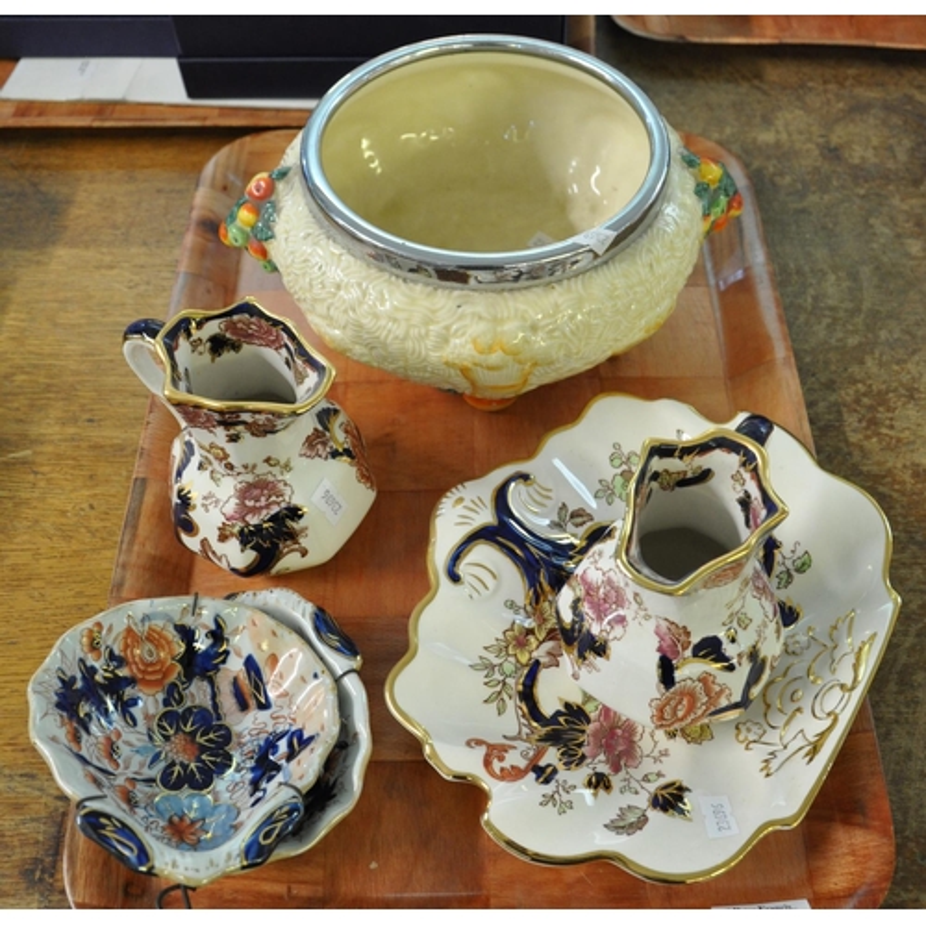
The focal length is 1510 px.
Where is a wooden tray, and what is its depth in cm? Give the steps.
Pixel: (391, 576)
Opposite edges: (291, 132), (575, 904)
Size in pixels = √((575 - 291)² + (904 - 132)²) = 823 px
Physical size ≈ 41.2 cm
Distance = focal length × physical size / size in pixels = 1510 × 41.2 / 823 = 75.6 cm
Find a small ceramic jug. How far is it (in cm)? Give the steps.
Pixel: (680, 586)
Opposite edges: (639, 723), (747, 419)
Size in pixels = √((747 - 639)² + (723 - 419)²) = 323 px
Physical size ≈ 13.6 cm
Distance = focal length × physical size / size in pixels = 1510 × 13.6 / 323 = 63.6 cm
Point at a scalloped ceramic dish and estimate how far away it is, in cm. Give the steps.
Pixel: (591, 747)
Opposite edges: (391, 673), (884, 647)
Size in pixels = √((884 - 391)² + (673 - 647)²) = 494 px
Physical size ≈ 22.3 cm
Distance = focal length × physical size / size in pixels = 1510 × 22.3 / 494 = 68.2 cm
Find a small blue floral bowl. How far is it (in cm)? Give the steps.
Pixel: (184, 734)
Opposite edges: (28, 689), (321, 767)
Size in pixels = √((321 - 28)² + (767 - 689)²) = 303 px
Physical size ≈ 13.7 cm
Distance = focal length × physical size / size in pixels = 1510 × 13.7 / 303 = 68.3 cm
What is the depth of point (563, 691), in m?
0.70
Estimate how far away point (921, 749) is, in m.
0.75
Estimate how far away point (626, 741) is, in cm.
68.3
